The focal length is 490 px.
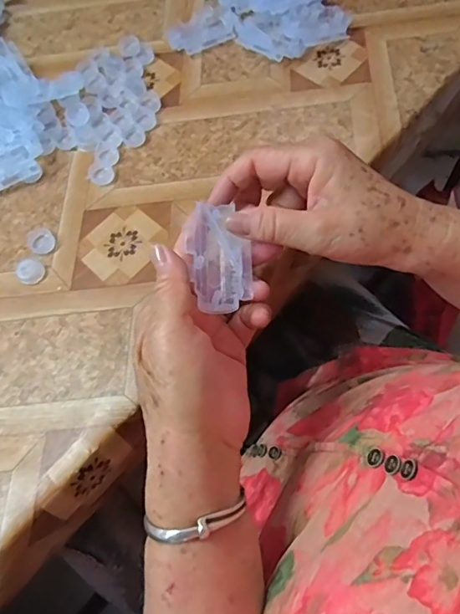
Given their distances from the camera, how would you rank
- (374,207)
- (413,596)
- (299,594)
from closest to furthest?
(413,596), (299,594), (374,207)

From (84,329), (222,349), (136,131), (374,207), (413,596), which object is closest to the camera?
(413,596)

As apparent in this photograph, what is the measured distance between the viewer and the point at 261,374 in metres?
0.51

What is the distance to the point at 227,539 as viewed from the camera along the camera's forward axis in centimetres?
25.4

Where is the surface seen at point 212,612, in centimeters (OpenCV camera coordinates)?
(-0.9, 15.1, 24.1)

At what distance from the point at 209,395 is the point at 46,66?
402mm

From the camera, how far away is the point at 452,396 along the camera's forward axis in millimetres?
291

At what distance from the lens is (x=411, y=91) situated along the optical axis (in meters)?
0.44

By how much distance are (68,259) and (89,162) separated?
0.10m

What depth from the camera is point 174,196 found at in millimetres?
405

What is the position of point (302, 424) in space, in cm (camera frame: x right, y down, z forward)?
(5.7, 9.3, 38.8)

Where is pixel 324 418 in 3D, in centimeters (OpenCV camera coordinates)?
(7.5, 8.8, 38.5)

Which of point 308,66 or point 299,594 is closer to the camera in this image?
point 299,594

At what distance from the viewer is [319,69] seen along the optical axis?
46.0cm

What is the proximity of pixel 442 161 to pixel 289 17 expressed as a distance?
1.10 m

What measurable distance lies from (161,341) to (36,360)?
0.470 ft

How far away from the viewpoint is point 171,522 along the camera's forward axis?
0.25 metres

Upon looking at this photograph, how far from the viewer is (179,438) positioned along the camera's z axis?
0.810ft

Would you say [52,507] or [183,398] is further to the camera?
[52,507]

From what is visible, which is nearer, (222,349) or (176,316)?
(176,316)

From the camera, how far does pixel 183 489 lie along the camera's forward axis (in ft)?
0.81

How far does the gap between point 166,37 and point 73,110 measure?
12.8 centimetres

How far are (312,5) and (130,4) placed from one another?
19.5cm
